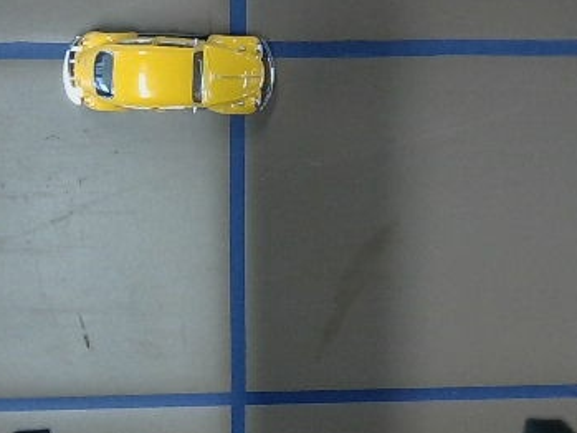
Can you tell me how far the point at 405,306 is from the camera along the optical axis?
20.98 inches

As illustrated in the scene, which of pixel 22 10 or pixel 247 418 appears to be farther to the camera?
pixel 247 418

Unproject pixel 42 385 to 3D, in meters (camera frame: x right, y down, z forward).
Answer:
(-0.168, 0.116, 0.520)

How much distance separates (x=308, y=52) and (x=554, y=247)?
8.38 inches

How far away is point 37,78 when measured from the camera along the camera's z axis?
463 mm

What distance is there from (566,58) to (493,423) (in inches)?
10.15

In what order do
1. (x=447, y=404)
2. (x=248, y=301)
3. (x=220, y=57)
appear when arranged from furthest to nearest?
1. (x=447, y=404)
2. (x=248, y=301)
3. (x=220, y=57)

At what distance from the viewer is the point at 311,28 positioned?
47.5cm

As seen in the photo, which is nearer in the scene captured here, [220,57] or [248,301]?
[220,57]

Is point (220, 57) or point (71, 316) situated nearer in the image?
point (220, 57)

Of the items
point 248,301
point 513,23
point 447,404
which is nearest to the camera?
point 513,23

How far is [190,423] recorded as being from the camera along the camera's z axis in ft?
1.771

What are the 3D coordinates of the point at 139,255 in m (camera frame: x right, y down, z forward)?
(-0.098, 0.026, 0.502)

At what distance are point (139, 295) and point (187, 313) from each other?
1.36 inches

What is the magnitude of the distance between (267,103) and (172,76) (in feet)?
0.246

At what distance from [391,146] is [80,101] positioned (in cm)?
20.0

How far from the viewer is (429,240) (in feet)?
1.711

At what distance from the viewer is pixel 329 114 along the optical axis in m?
0.491

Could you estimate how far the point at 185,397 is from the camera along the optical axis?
53.4cm

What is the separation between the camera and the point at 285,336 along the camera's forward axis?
0.529 metres

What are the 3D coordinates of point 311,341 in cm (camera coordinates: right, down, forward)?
(1.5, 8.5, 53.2)

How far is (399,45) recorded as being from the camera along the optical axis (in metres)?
0.483

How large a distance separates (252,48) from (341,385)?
0.243m
